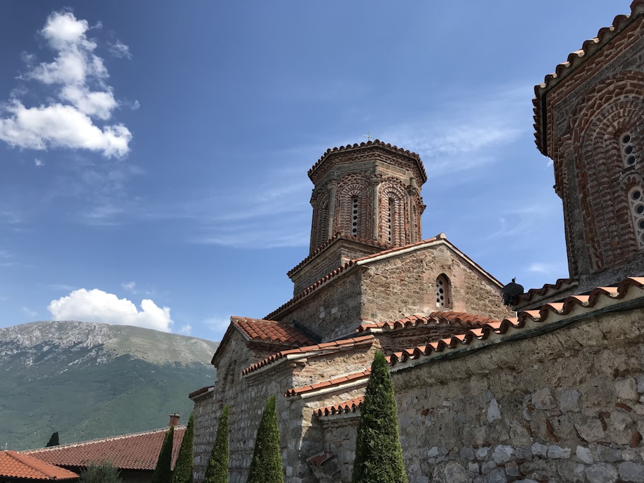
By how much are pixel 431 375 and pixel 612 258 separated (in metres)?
2.82

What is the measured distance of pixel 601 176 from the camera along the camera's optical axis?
6016mm

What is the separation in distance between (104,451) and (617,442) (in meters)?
23.8

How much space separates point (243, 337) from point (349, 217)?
5152 millimetres

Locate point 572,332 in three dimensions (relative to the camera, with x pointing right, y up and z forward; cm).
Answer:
(190, -69, 344)

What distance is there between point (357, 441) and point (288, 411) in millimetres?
2985

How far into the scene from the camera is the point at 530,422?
3770 millimetres

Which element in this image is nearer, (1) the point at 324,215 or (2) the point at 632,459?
(2) the point at 632,459

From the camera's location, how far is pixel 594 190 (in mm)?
6059

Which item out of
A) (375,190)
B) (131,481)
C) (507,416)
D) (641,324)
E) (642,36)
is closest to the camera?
(641,324)

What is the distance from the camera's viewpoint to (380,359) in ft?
15.9

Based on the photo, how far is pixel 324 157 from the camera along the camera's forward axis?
14.2 metres

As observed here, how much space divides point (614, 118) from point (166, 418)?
264 ft

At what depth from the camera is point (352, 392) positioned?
7457 mm

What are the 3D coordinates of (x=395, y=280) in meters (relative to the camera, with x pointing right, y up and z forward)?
(1.55, -0.82, 9.52)

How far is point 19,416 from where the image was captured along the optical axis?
257 feet

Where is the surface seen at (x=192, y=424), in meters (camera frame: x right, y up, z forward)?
(-3.32, -4.69, 11.63)

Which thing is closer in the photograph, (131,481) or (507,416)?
(507,416)

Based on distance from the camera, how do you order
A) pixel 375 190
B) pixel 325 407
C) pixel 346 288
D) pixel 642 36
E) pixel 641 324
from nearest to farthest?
pixel 641 324, pixel 642 36, pixel 325 407, pixel 346 288, pixel 375 190

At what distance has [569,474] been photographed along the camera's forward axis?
11.1ft

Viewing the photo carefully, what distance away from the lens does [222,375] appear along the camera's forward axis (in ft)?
37.2

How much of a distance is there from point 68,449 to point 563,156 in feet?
85.4

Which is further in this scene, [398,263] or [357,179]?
[357,179]
